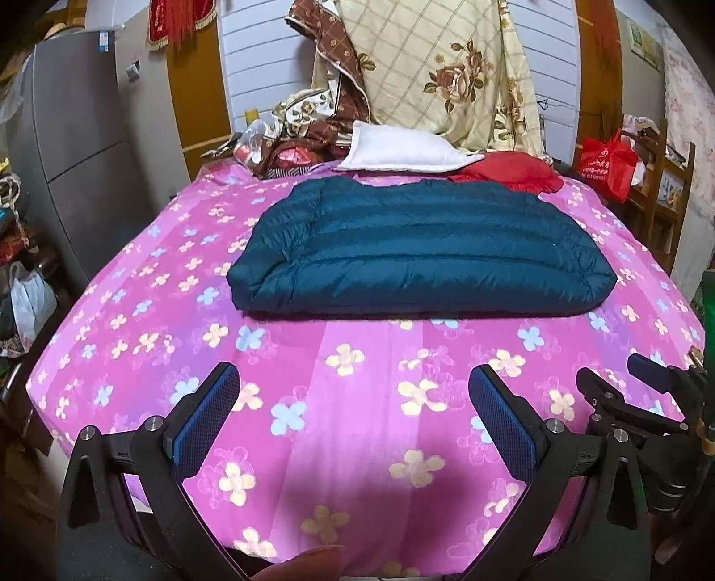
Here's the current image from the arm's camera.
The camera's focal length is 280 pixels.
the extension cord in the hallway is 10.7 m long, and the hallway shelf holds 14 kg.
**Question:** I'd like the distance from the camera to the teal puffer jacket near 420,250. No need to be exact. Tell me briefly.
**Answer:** About 0.30 m from the camera.

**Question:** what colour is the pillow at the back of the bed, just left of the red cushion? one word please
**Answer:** white

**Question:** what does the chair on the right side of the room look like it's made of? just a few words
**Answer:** brown wood

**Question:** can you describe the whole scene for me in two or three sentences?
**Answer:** a bed with a bright flowery sheet fills most of the view, with a puffy dark teal quilted item lying across it and black gripper fingers with blue pads in front. pillows and patterned blankets are piled at the back against a pale panelled wall. there's a tall grey cabinet or fridge on the left, and a chair and a red bag on the right.

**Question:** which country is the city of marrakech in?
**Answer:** marrakech is in morocco.

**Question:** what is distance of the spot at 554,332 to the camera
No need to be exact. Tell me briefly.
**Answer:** The camera is 0.29 m from the spot at 554,332.

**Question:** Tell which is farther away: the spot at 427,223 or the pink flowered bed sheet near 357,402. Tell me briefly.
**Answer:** The spot at 427,223 sits farther back.

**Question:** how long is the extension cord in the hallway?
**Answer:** the extension cord is 10.7 m long.

